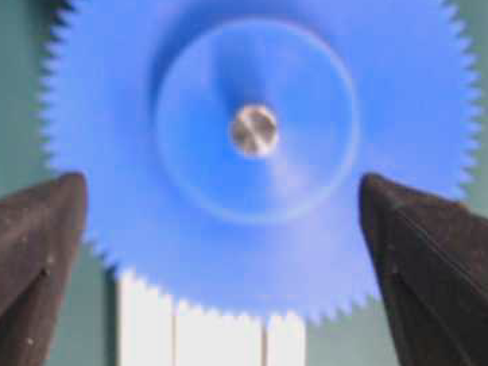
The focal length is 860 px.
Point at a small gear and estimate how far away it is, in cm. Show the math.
Position in the image: (258, 56)
Edges: (46, 77), (474, 135)
Apparent size = √((474 − 46)² + (135 − 77)²) = 432 px
Actual size ≈ 12.5 cm
Distance = focal length × actual size ÷ apparent size = 860 × 12.5 ÷ 432 = 24.9 cm
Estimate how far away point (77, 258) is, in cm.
31.4
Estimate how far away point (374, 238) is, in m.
0.155
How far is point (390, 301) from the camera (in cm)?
14.7
